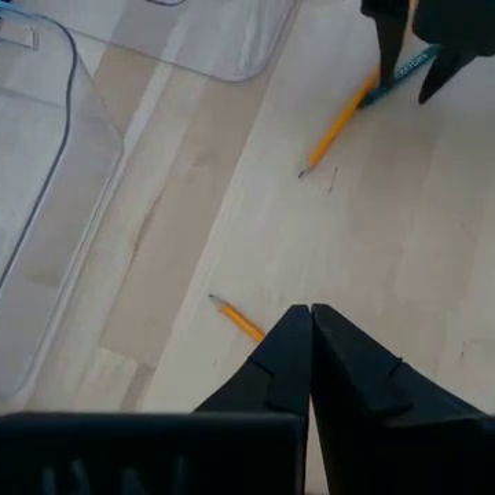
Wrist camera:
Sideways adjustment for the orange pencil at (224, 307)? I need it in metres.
About 0.043 m left.
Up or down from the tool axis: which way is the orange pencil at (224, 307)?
It's down in the gripper's frame.
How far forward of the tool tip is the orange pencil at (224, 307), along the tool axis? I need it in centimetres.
The orange pencil at (224, 307): 19.3 cm.
